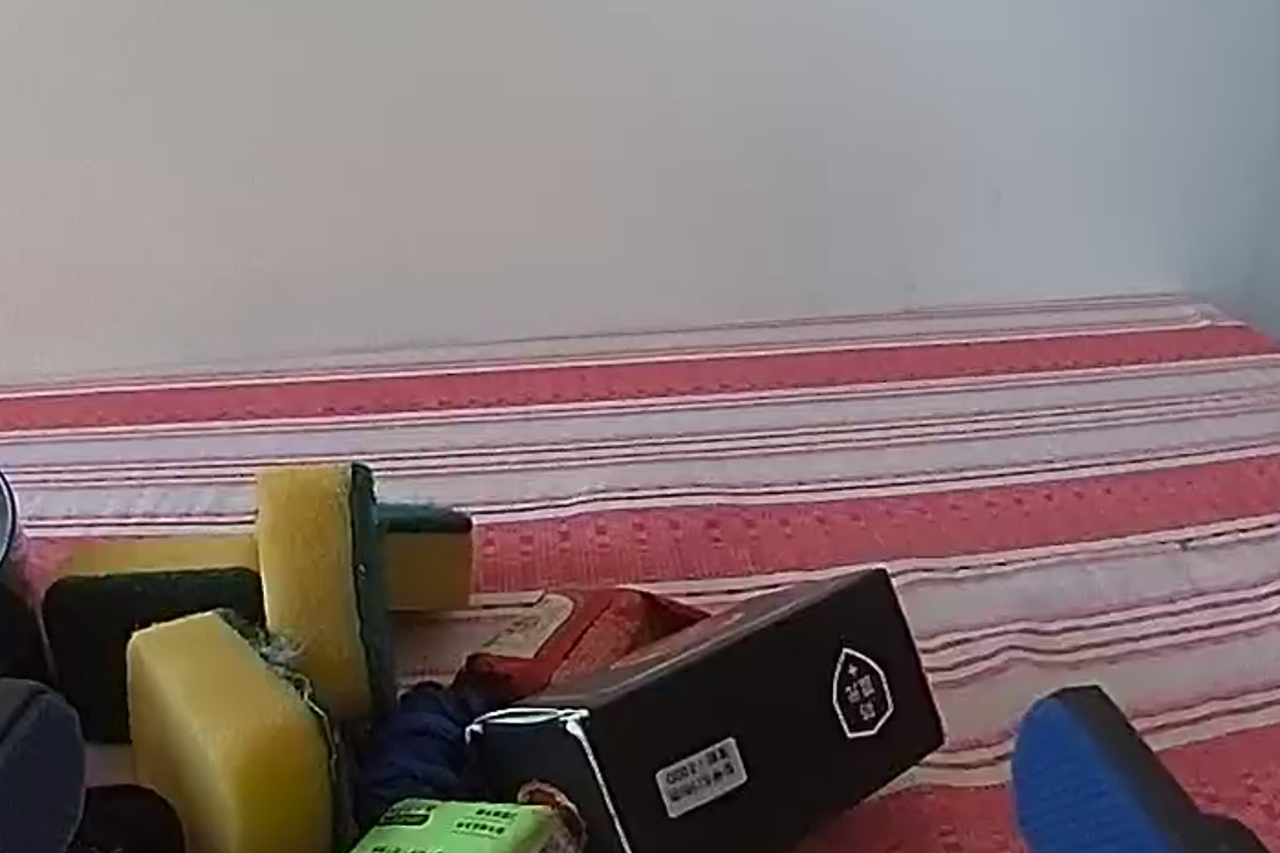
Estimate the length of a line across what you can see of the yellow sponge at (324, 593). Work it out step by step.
Physical size: about 3.2 cm
Edge pixels: (263, 599), (383, 588)
Size in the image = sqrt((383 - 263)^2 + (599 - 588)^2) = 121 px
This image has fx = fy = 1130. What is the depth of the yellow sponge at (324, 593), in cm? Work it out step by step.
Distance = focal length * physical size / size in the image = 1130 * 3.2 / 121 = 29.9 cm
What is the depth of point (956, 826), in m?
0.261
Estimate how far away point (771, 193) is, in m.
0.639
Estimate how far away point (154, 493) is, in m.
0.483
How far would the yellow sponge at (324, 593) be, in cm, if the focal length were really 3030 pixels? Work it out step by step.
Distance = focal length * physical size / size in the image = 3030 * 3.2 / 121 = 80.1 cm
